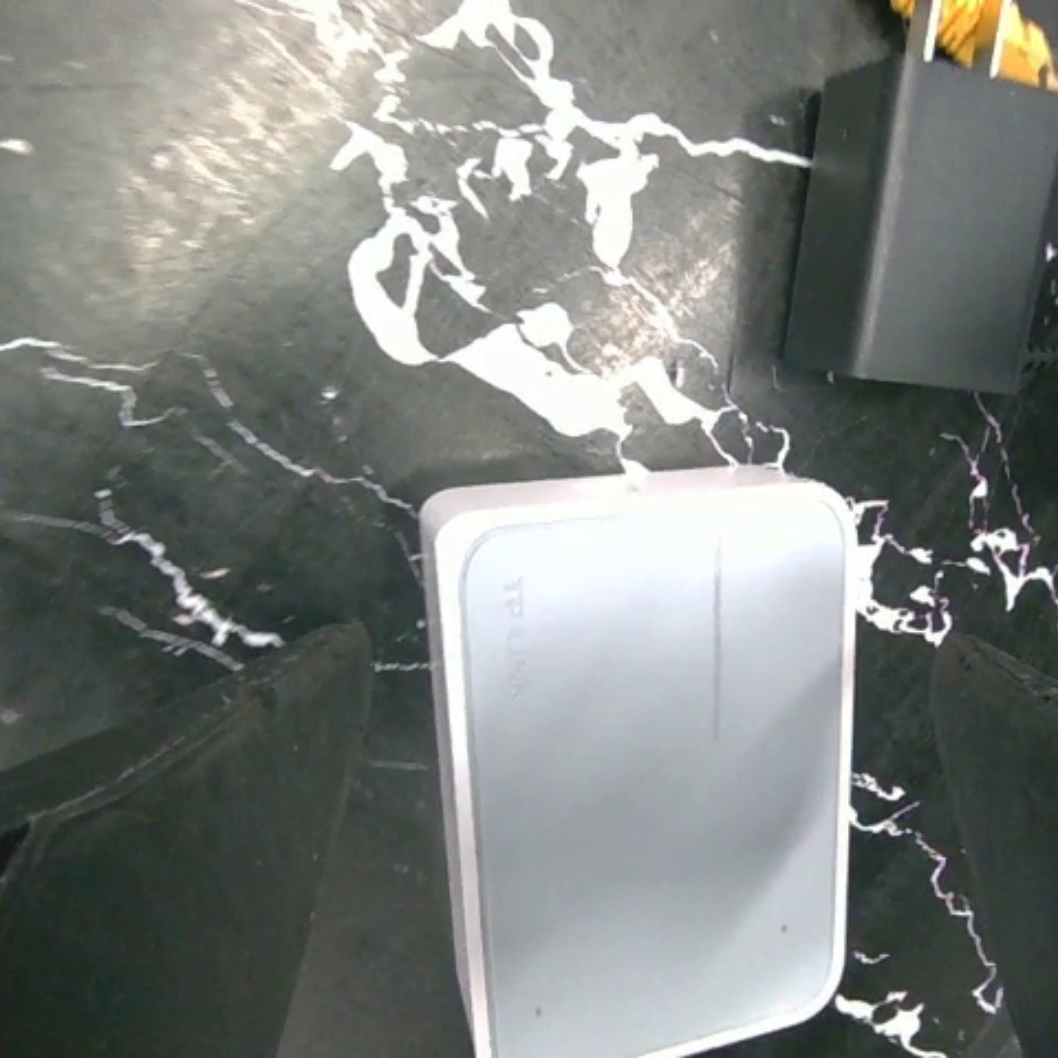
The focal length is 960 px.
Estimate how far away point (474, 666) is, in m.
0.142
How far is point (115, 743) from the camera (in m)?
0.095
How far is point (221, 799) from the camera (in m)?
0.101
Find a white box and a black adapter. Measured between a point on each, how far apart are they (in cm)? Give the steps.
White box: at (635, 596), depth ≈ 14.8 cm
Black adapter: at (942, 142), depth ≈ 14.7 cm
Gap across the image ≈ 8.5 cm
Depth gap = 14.8 - 14.7 = 0.1 cm
Total distance = √(gap across the image² + depth gap²) = √(8.5² + 0.1²) = 8.5 cm
